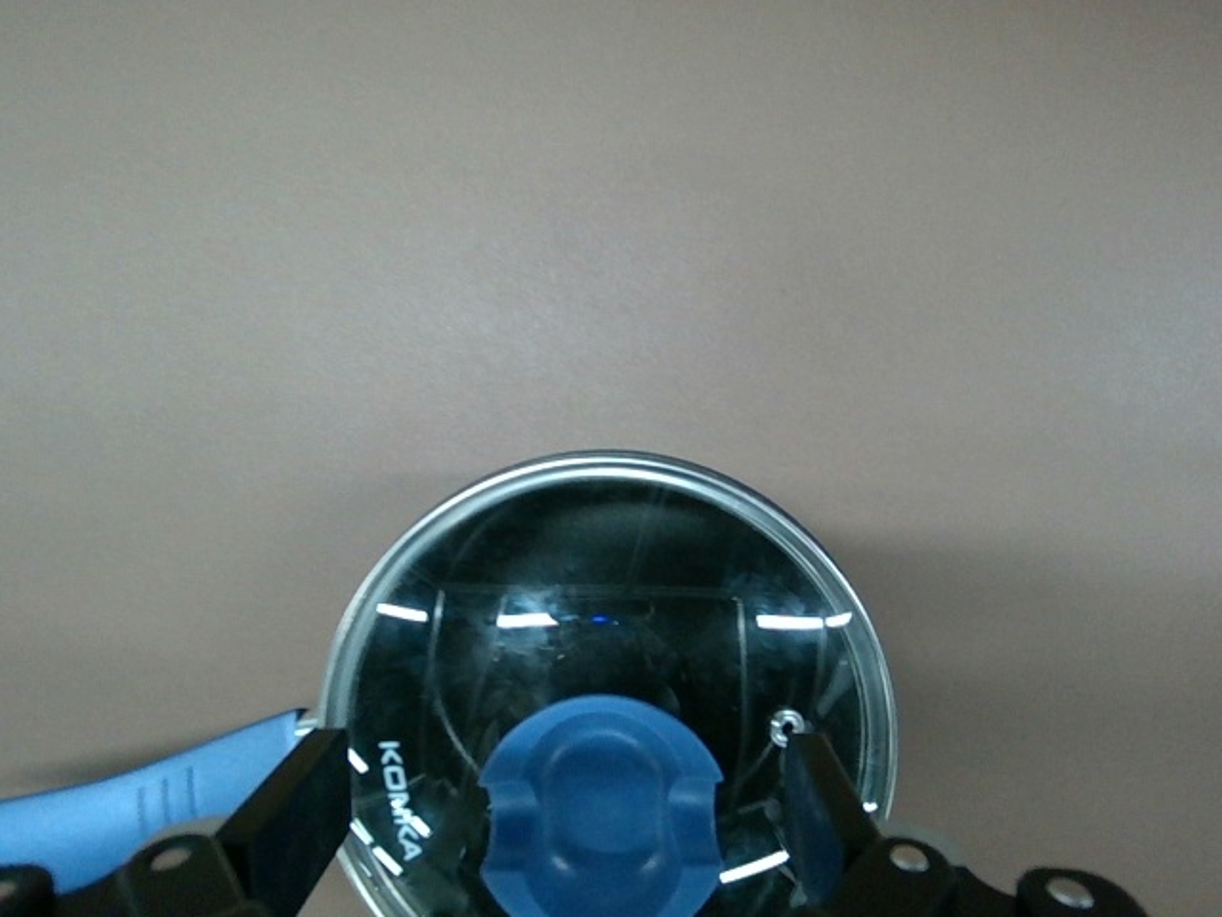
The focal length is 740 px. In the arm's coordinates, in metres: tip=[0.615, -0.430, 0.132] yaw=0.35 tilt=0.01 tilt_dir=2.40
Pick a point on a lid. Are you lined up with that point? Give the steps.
Lid: at (621, 574)
Where the gripper would land: (572, 731)
Gap right in the picture ≈ 0.011 m
Gap up in the picture ≈ 0.026 m
Picture right, in the arm's axes = (cos(yaw), sin(yaw)) = (cos(0.35), sin(0.35)) = (0.939, 0.343)
Picture up, in the arm's axes = (-sin(yaw), cos(yaw)) = (-0.343, 0.939)
Move = gap right · picture right + gap up · picture up = 0.011 · (0.939, 0.343) + 0.026 · (-0.343, 0.939) = (0.001, 0.028) m
Goal = tip + move = (0.615, -0.430) + (0.001, 0.028) = (0.616, -0.402) m
Distance to move = √(0.001² + 0.028²) = 0.028 m
Lined up (within 0.02 m)? 0.028 ≥ 0.02, so no
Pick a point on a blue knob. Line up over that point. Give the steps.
Blue knob: at (600, 784)
Where the gripper would land: (572, 731)
Gap right in the picture ≈ 0.006 m
Gap up in the picture ≈ -0.014 m
Picture right, in the arm's axes = (cos(yaw), sin(yaw)) = (cos(0.35), sin(0.35)) = (0.939, 0.343)
Picture up, in the arm's axes = (-sin(yaw), cos(yaw)) = (-0.343, 0.939)
Move = gap right · picture right + gap up · picture up = 0.006 · (0.939, 0.343) + (-0.014) · (-0.343, 0.939) = (0.010, -0.011) m
Goal = tip + move = (0.615, -0.430) + (0.010, -0.011) = (0.625, -0.441) m
Distance to move = √(0.010² + (-0.011)²) = 0.015 m
Already lined up (within 0.02 m)? 0.015 < 0.02, so yes
